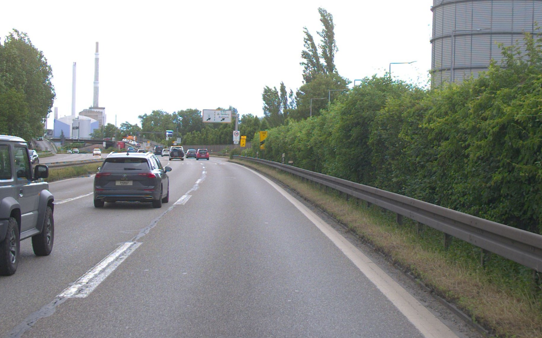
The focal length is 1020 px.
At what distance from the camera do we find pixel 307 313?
9596 millimetres

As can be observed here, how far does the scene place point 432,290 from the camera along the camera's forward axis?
35.9ft

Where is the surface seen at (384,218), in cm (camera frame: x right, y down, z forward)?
(214, 93, 1921)

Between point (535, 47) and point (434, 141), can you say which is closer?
point (535, 47)

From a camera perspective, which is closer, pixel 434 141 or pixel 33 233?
pixel 33 233

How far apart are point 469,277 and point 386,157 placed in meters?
13.2

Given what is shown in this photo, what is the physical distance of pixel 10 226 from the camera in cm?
1160

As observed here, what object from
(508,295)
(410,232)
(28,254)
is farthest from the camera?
(410,232)

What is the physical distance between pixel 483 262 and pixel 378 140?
1415cm

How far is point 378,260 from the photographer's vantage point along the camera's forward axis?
14311 mm

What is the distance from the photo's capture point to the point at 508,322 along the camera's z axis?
8.43 meters

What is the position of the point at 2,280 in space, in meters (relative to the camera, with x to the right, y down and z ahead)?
(-2.92, 1.21, 11.09)

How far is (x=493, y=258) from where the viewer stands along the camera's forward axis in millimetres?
10809

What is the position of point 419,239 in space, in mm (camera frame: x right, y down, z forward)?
(2187, 1036, 15067)

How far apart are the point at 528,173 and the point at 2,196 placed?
5900 mm

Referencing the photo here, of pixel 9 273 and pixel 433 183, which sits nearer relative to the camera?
pixel 9 273

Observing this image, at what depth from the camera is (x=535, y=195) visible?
37.5 ft

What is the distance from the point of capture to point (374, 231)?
17.6 metres

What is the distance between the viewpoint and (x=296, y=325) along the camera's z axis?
8.96m

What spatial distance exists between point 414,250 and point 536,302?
5.21m

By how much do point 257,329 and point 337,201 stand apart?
17.8 metres

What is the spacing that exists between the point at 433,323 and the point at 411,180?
34.9ft

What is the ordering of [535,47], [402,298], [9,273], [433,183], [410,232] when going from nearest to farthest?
[402,298] → [9,273] → [535,47] → [410,232] → [433,183]
